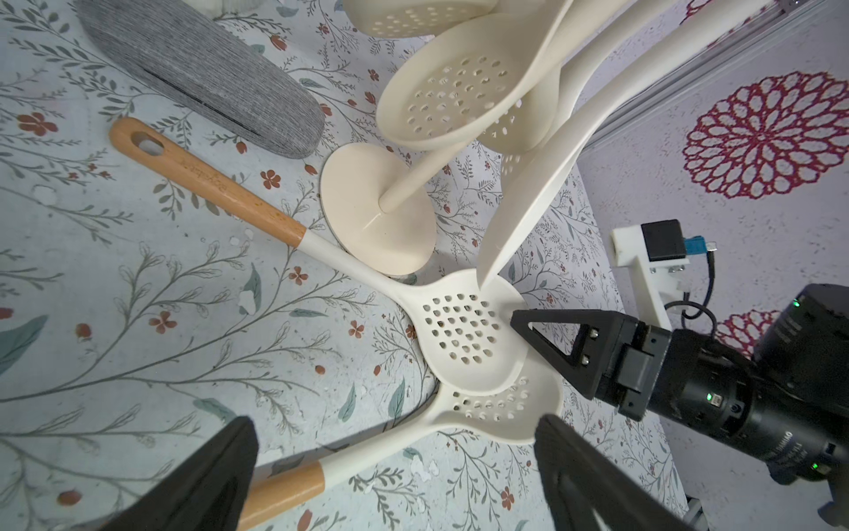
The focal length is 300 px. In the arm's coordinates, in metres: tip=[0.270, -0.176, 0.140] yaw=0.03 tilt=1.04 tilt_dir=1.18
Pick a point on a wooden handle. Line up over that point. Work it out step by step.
Wooden handle: pixel (137, 140)
Where the gripper would land: (286, 421)
Error right in the image ≈ -0.115 m
Error up in the image ≈ 0.141 m
Image right, in the arm's axes = (cos(yaw), sin(yaw)) = (cos(0.03), sin(0.03)) = (1.000, 0.030)
Image up, in the arm's axes = (-sin(yaw), cos(yaw)) = (-0.030, 1.000)
Move = error right × image right + error up × image up = -0.115 × (1.000, 0.030) + 0.141 × (-0.030, 1.000) = (-0.119, 0.138) m
New position = tip + move = (0.270, -0.176) + (-0.119, 0.138) = (0.151, -0.038) m
Length of the move = √((-0.119)² + 0.138²) = 0.182 m
Lined up before moving (within 0.02 m)? 0.182 ≥ 0.02, so no
